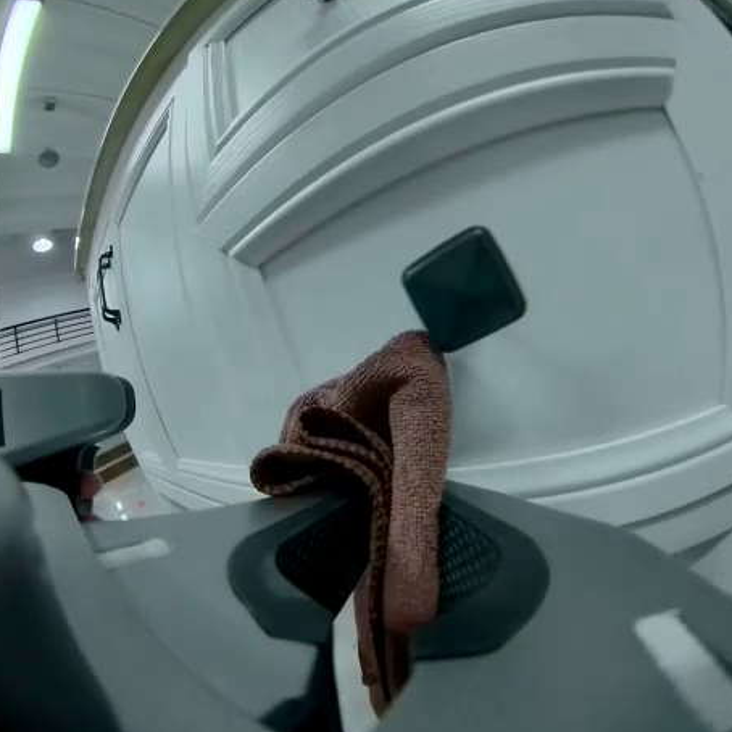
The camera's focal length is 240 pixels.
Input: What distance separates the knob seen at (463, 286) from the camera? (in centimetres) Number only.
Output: 6.6
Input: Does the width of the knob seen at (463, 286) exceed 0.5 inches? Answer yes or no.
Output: yes
